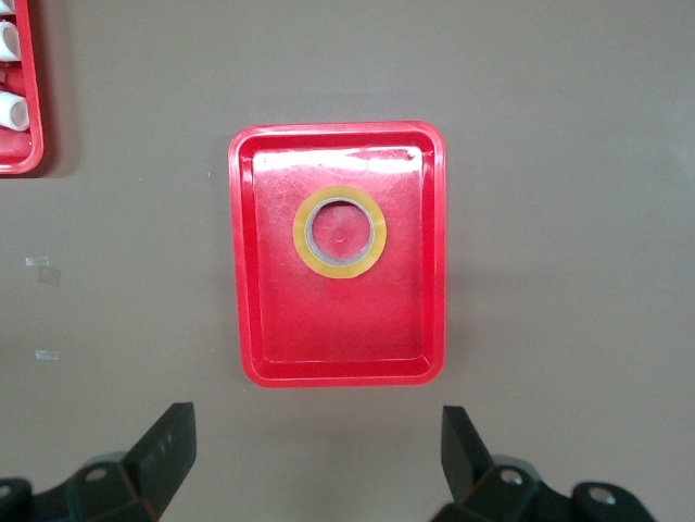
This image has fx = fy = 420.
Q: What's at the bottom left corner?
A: A black gripper finger
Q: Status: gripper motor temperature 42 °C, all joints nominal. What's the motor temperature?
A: The gripper motor temperature is 42 °C.
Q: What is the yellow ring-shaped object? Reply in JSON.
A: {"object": "roll of tape"}
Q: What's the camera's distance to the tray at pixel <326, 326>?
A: The estimated depth of the tray at pixel <326, 326> from the camera is 0.571 m.
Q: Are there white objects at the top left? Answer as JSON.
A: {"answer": true}
